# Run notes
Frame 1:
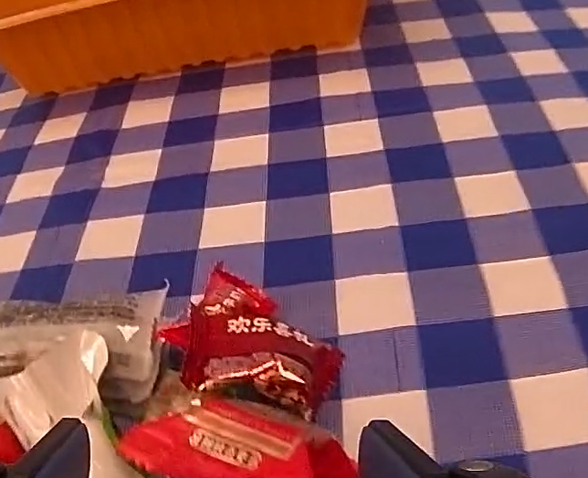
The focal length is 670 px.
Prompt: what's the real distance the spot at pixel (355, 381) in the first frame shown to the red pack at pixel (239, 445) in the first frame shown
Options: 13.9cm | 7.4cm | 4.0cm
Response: 7.4cm

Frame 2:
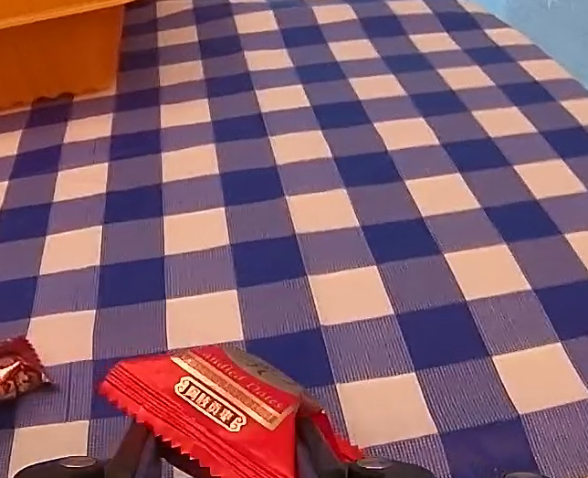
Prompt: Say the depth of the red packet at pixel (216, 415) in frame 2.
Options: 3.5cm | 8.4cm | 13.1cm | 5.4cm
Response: 13.1cm

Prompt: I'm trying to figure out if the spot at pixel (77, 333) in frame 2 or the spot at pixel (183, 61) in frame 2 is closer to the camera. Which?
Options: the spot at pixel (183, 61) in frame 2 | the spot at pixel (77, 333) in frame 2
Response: the spot at pixel (77, 333) in frame 2

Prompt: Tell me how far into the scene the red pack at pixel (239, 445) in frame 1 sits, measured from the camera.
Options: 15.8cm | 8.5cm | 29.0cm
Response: 15.8cm

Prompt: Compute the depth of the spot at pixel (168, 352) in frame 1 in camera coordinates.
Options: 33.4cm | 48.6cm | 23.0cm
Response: 23.0cm

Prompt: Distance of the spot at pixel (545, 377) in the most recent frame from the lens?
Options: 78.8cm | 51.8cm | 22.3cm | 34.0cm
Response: 22.3cm

